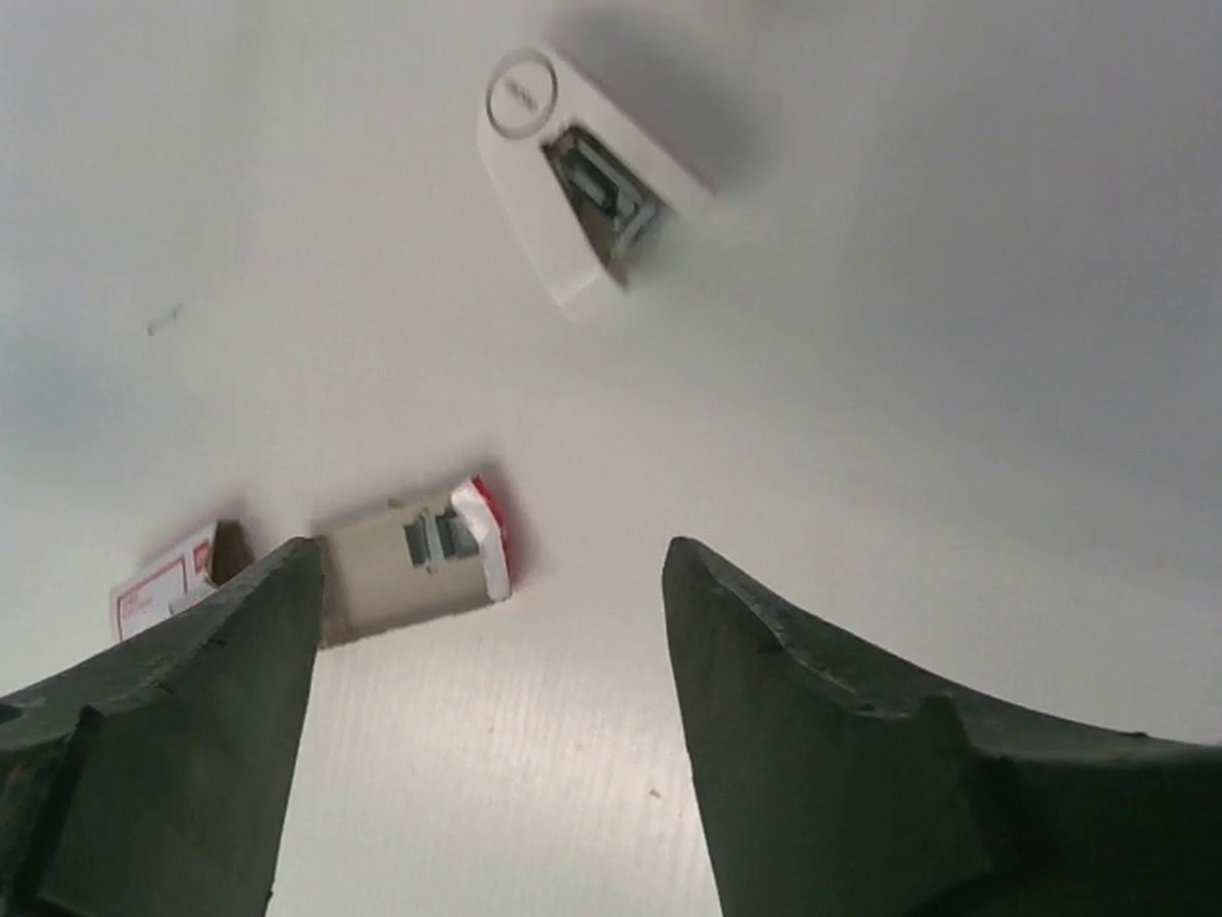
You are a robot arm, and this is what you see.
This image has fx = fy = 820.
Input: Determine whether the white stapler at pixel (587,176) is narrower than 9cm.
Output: yes
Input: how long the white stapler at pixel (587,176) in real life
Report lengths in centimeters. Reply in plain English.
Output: 5.6cm or so.
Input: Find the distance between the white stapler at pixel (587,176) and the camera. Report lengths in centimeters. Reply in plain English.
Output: Estimated at 20.5cm.
